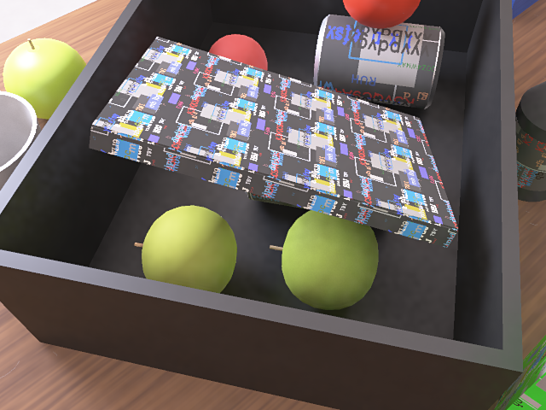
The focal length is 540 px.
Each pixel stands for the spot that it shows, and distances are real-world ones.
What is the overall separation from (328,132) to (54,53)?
28.5 centimetres

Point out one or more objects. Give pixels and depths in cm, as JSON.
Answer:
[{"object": "book", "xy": [276, 140], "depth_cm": 32.8}, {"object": "can", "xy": [379, 61], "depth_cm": 47.4}]

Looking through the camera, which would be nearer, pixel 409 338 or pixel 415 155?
pixel 409 338

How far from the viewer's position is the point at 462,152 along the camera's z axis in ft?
1.586

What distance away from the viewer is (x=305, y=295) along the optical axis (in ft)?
1.195

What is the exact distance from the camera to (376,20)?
0.448m

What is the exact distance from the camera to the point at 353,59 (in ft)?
1.568

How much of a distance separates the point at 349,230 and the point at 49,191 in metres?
0.200

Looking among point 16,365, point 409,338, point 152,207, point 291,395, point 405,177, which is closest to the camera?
point 409,338

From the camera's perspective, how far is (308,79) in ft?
1.818

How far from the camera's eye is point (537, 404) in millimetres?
272

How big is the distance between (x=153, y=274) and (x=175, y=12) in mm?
270

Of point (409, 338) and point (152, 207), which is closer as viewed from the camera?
point (409, 338)

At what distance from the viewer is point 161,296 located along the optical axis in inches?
11.11

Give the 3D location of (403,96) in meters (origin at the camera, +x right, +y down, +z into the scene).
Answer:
(0.118, -0.098, 0.488)

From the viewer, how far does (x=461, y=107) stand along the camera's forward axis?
1.710 feet

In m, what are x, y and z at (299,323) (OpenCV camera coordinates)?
(0.013, 0.059, 0.270)

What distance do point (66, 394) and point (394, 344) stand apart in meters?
0.238
